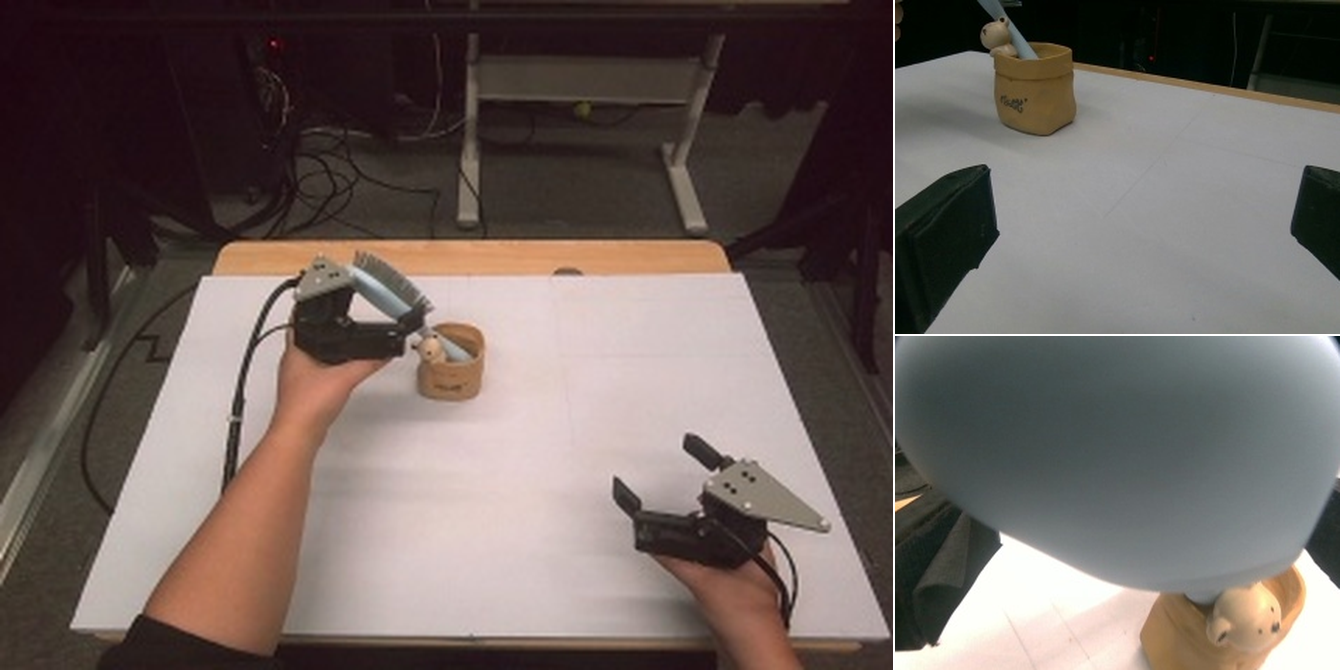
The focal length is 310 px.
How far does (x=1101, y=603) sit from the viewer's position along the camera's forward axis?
36.5cm

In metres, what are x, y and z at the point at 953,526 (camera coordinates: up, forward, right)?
(-0.006, 0.072, -0.038)

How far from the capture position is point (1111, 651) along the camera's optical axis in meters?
0.31

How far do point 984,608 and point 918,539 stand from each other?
236 millimetres

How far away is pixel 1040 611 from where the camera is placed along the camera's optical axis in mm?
302

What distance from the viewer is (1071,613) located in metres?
0.32

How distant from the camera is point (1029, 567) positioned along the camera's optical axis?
347mm

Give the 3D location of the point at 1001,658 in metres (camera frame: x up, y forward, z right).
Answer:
(-0.120, 0.239, -0.089)

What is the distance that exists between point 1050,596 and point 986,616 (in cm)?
7.4

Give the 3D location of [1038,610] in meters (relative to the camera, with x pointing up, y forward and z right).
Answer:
(-0.104, 0.301, -0.077)

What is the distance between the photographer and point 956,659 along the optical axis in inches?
8.67

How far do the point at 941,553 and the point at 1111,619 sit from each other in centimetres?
30.8

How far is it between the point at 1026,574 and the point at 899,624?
28.5 centimetres

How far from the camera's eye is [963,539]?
2.88 inches

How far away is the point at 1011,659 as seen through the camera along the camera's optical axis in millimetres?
242

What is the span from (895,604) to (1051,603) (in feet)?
0.91

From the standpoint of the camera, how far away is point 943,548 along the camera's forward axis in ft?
0.23

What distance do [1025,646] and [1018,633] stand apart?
1.3 cm
